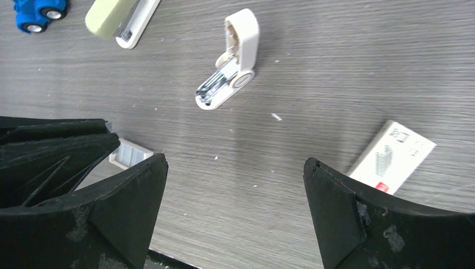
Query: Along the viewing direction, how far away is the blue toy car located at 35,18?
Result: It's roughly 329 millimeters from the lens.
Query: Are the gripper fingertips closer than 200 millimeters to the white clip located at 233,75? Yes or no?
Result: yes
Query: Before grasping the blue toy car located at 35,18, does the gripper need to go left? Yes or no?
Result: yes
